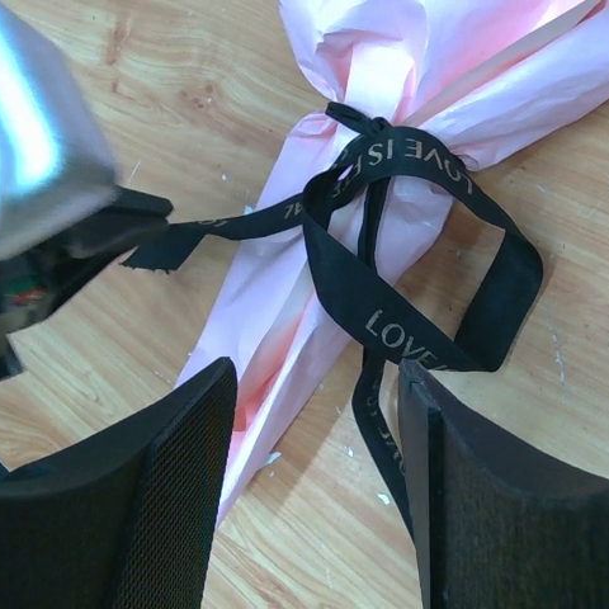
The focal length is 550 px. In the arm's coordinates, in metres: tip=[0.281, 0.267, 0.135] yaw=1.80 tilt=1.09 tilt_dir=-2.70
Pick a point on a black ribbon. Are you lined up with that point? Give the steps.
Black ribbon: at (393, 151)
Going straight down, the gripper lands at: (423, 384)
Error right in the image ≈ 0.009 m (as if seen from straight overhead; perspective puts the point's pixel left of the landing spot)
Error up in the image ≈ 0.083 m
Image right, in the arm's axes = (cos(yaw), sin(yaw)) = (cos(1.80), sin(1.80)) = (-0.227, 0.974)
Image up, in the arm's axes = (-sin(yaw), cos(yaw)) = (-0.974, -0.227)
Move = error right × image right + error up × image up = 0.009 × (-0.227, 0.974) + 0.083 × (-0.974, -0.227) = (-0.083, -0.010) m
New position = tip + move = (0.281, 0.267) + (-0.083, -0.010) = (0.198, 0.257) m
Distance to move = √((-0.083)² + (-0.010)²) = 0.084 m
Lined up (within 0.02 m)? 0.084 ≥ 0.02, so no
